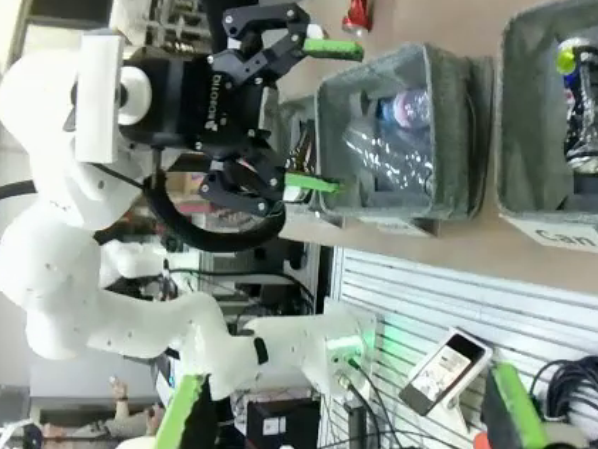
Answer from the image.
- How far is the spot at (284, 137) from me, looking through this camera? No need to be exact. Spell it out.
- one hundred fourteen centimetres
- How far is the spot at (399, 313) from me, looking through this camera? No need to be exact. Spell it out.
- ninety-nine centimetres
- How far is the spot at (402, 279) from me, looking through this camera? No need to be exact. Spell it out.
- ninety-nine centimetres
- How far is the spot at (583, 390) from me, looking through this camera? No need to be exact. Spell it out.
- fifty-eight centimetres
